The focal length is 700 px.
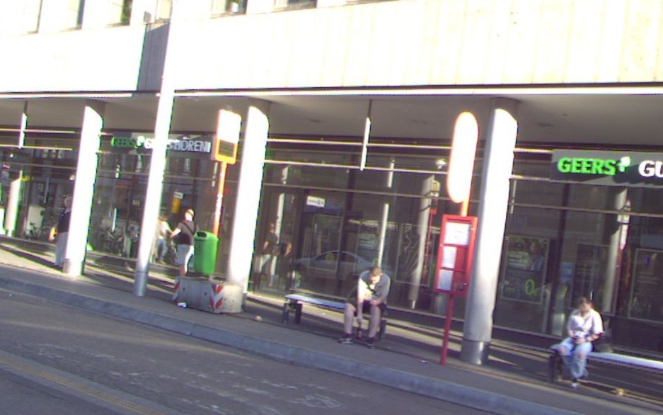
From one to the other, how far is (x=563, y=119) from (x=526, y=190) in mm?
4335

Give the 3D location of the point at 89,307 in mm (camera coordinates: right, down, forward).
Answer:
(-3887, 1582, 12021)

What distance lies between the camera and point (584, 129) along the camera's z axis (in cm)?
1126

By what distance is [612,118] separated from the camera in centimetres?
1035

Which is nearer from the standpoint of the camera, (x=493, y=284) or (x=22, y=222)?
(x=493, y=284)

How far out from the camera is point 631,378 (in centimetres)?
1036

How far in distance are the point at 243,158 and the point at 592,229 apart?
7.72 m

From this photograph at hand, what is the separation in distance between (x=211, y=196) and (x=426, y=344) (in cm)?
933

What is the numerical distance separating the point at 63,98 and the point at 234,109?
179 inches

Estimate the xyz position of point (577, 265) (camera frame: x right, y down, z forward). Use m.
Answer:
(4.63, 1.03, 12.60)

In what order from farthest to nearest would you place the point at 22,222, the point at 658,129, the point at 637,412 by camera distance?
the point at 22,222, the point at 658,129, the point at 637,412

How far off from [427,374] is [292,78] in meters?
6.16

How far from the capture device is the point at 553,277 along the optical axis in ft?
41.2

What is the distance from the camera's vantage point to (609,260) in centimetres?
1220

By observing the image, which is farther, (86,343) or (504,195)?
(504,195)

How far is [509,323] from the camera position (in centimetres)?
1493

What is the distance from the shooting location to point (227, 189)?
1965 centimetres

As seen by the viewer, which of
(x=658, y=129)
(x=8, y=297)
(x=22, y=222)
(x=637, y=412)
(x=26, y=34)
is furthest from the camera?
(x=22, y=222)

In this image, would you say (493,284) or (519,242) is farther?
(519,242)

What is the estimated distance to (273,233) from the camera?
68.2 ft

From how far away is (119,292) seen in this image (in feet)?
47.3

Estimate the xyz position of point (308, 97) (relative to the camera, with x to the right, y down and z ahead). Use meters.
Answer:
(-0.35, -1.82, 12.38)

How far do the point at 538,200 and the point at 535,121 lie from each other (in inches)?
176
